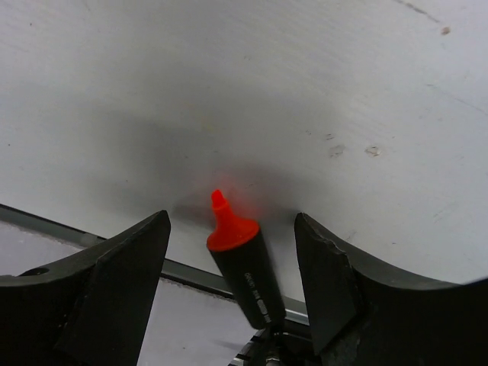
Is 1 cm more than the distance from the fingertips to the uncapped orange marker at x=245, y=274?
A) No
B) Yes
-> A
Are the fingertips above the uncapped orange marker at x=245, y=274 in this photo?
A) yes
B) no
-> A
